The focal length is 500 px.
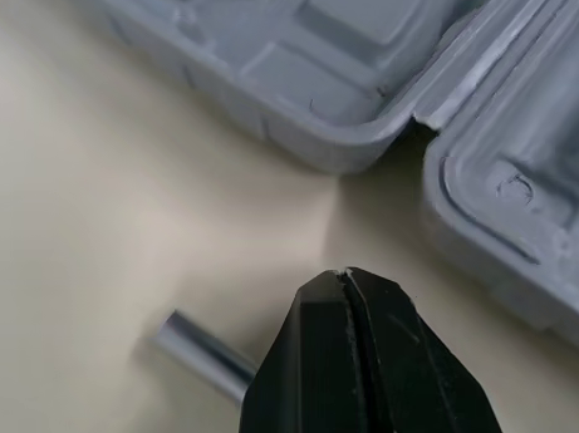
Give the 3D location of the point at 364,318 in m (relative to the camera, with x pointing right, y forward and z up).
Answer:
(0.011, 0.071, -0.015)

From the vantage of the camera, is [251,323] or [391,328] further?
[251,323]

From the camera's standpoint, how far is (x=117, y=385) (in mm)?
104

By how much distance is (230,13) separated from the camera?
0.142m

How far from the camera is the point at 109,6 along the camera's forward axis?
11.9 cm

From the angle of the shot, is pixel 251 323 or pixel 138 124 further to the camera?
pixel 138 124

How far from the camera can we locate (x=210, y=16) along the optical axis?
14.1 centimetres

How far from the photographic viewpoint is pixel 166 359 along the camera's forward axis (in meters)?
0.106

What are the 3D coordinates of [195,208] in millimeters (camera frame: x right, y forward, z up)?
(-23, 123, 2)

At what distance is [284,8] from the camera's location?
143 mm

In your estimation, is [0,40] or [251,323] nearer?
[251,323]

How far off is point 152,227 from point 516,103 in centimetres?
9.1

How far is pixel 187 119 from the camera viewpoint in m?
0.135

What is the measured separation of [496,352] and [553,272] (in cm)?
2.6

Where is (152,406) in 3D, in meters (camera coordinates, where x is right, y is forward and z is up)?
(-0.029, 0.102, -0.040)

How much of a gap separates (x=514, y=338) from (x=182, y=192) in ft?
0.278

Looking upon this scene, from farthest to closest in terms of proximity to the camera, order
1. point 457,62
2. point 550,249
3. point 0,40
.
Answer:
1. point 0,40
2. point 457,62
3. point 550,249

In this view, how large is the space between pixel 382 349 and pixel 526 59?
0.087m

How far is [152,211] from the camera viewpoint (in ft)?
0.404

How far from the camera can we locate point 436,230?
0.325 feet

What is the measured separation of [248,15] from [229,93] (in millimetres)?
43

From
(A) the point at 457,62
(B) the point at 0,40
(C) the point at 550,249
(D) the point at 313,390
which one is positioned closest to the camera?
(D) the point at 313,390
